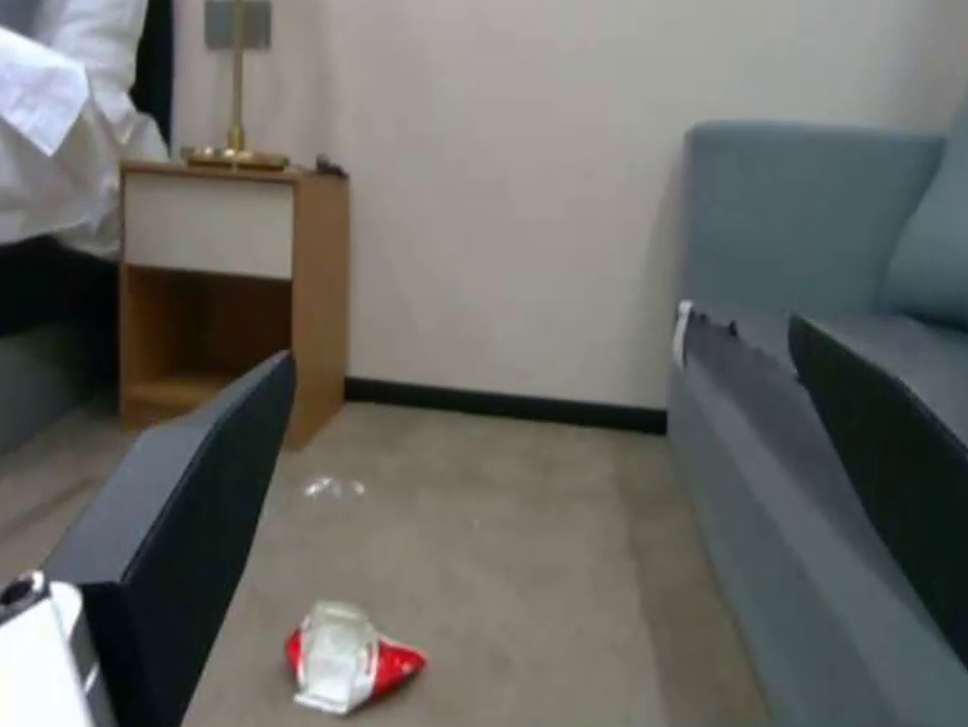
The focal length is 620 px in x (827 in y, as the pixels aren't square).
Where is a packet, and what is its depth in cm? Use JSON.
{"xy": [351, 657], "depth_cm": 68.9}
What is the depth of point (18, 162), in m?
1.022
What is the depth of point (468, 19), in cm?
149.3
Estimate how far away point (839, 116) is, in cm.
142.3
